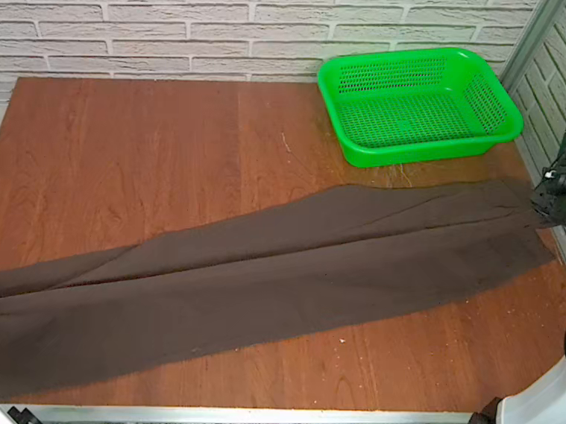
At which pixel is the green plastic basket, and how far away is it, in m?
(382, 107), 1.216 m
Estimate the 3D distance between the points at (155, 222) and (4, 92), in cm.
51.9
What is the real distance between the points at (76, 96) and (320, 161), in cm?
55.9
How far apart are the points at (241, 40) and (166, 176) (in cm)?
34.9
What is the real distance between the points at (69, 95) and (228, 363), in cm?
70.1
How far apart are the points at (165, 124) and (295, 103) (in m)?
0.301
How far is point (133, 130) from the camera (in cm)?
116.9
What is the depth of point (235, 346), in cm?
86.9
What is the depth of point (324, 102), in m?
1.103
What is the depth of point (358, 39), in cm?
120.5
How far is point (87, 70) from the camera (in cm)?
125.0
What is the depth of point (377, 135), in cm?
116.3
